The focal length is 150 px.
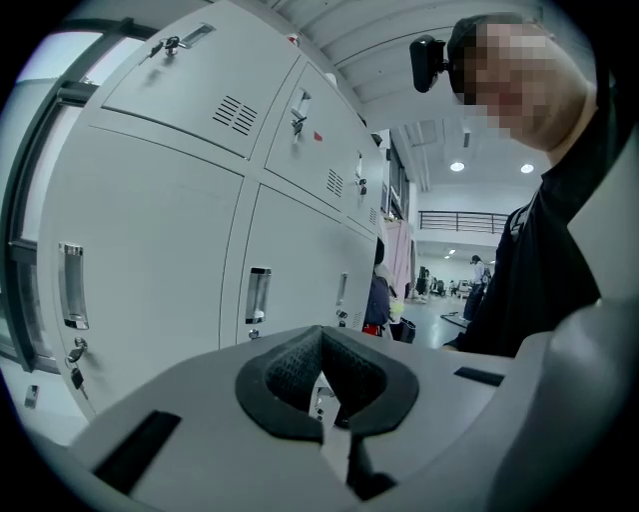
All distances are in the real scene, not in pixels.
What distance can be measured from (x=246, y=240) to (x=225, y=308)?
117 millimetres

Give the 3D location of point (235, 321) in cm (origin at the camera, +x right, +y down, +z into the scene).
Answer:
(-14.6, 11.5, 22.7)

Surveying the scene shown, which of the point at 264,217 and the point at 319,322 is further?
the point at 319,322

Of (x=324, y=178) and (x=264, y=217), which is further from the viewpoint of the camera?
(x=324, y=178)

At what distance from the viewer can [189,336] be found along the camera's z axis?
16.8 centimetres

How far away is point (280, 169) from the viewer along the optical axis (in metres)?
0.267

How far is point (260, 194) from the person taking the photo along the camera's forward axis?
24.3 centimetres

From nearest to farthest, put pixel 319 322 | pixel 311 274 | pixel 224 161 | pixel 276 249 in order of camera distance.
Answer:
1. pixel 224 161
2. pixel 276 249
3. pixel 311 274
4. pixel 319 322

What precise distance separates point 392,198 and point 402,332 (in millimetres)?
2951

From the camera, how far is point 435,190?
439.1cm

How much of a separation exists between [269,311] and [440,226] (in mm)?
5998

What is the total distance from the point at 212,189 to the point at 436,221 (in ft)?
19.857

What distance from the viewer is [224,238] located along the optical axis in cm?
20.6

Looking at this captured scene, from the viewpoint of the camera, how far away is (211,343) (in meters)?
0.194

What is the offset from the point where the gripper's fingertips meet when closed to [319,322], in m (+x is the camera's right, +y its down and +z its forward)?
(-0.008, 0.141, 0.300)

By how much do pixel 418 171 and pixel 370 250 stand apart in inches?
216.16

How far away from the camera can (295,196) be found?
303mm

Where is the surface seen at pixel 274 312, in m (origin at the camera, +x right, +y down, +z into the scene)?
(-0.094, 0.118, 0.289)

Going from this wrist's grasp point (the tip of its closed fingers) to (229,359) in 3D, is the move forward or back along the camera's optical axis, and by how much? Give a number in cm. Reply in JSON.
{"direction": "back", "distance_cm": 5.0}

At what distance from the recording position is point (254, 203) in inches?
9.33

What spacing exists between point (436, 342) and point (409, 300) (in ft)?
6.719

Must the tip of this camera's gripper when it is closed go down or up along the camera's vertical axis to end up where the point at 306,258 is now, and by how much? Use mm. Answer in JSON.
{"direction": "up", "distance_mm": 45}

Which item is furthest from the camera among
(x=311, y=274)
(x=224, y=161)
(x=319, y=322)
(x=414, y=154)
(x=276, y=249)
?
(x=414, y=154)

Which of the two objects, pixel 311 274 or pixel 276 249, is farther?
pixel 311 274

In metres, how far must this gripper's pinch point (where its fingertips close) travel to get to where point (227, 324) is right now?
0.204

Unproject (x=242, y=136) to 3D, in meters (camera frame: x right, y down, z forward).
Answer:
(-0.131, -0.199, 0.199)

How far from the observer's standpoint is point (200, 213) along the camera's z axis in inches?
6.90
